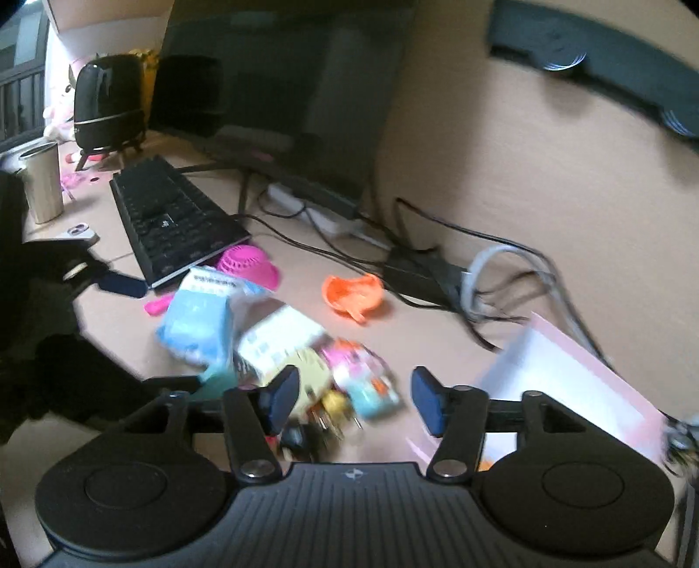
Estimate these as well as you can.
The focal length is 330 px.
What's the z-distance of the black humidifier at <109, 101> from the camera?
51.2 cm
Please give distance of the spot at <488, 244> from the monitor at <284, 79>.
32.2 cm
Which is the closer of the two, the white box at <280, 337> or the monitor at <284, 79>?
the white box
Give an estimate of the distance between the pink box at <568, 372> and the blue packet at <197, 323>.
34.8 cm
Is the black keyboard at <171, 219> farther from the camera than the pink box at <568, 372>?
yes
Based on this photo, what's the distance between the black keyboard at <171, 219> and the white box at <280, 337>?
24.0 cm
